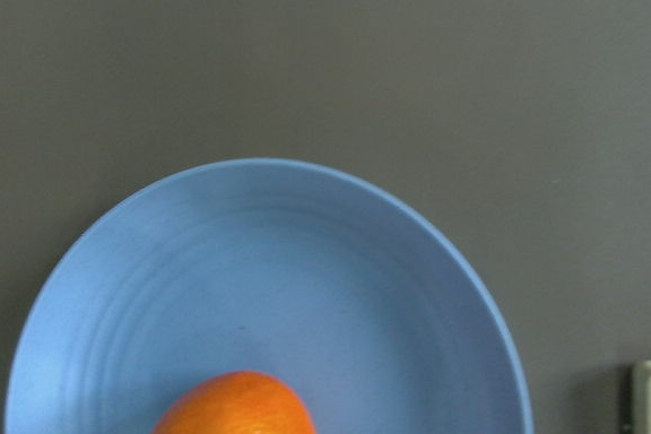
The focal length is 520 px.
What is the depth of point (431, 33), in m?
0.249
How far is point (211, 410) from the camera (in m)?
0.196
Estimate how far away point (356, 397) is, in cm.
23.6
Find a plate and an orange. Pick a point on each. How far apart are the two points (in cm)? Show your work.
Plate: at (285, 269), depth ~ 24.4 cm
Orange: at (237, 402), depth ~ 19.8 cm
Offset in the image plane ~ 4.4 cm
Depth offset = 24.4 - 19.8 = 4.6 cm
Total distance = sqrt(offset in the image plane**2 + depth offset**2) = sqrt(4.4**2 + 4.6**2) = 6.4 cm
